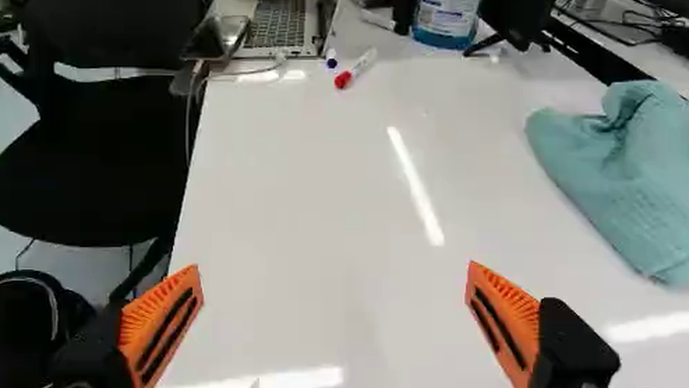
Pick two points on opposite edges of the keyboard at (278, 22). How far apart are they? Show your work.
Real size ≈ 10.2 cm
Edges: (251, 22), (304, 22)
Size in pixels = 304 − 251 = 53 px
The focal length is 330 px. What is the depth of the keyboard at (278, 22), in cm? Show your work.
Distance from the camera = focal length × real size / size in pixels = 330 × 10.2 / 53 = 63.5 cm
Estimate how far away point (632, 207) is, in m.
0.303
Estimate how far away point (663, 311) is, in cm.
25.5
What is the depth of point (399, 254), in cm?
29.5
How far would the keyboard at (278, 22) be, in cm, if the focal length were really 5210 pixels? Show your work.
Distance from the camera = focal length × real size / size in pixels = 5210 × 10.2 / 53 = 1002.7 cm
